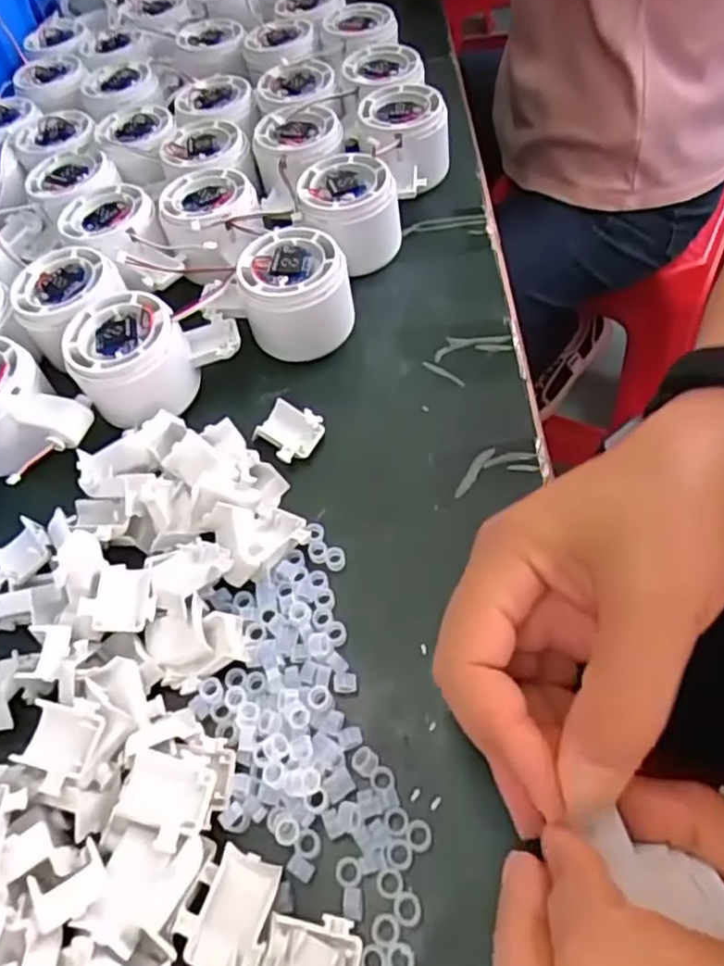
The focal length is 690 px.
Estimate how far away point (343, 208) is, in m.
0.391
